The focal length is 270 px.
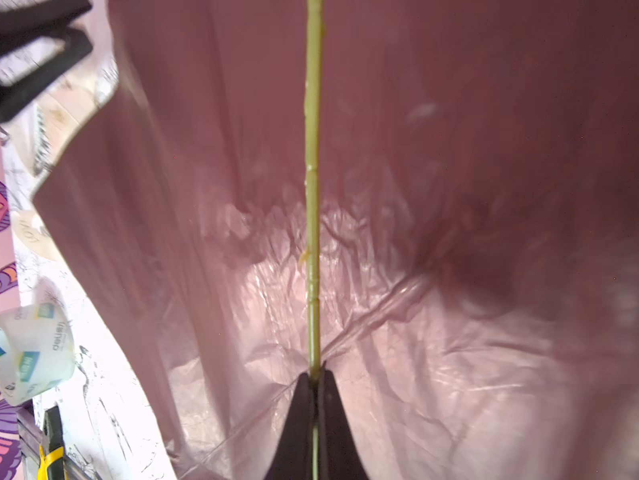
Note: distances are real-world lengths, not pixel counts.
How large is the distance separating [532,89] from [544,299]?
80 mm

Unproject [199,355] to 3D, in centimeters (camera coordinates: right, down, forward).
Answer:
(-9.8, 8.8, 21.9)

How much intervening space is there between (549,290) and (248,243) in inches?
6.29

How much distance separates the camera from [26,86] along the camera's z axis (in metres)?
0.169

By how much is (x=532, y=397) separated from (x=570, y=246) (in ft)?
0.209

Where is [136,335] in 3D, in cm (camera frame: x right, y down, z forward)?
(-17.8, 8.6, 26.0)

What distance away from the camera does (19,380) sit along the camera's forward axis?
11.43 inches

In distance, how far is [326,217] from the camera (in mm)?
154

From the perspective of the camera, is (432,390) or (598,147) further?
(432,390)

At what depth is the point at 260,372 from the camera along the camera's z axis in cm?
19.1

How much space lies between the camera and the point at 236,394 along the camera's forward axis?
206mm

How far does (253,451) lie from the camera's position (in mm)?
204

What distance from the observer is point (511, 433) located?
0.416 ft

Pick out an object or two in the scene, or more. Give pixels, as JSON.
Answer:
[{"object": "clear tape roll", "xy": [30, 353]}]

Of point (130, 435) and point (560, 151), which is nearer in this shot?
point (560, 151)

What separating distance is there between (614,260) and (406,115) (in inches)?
3.83

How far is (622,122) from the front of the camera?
0.323 ft

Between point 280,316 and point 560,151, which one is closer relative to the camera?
point 560,151
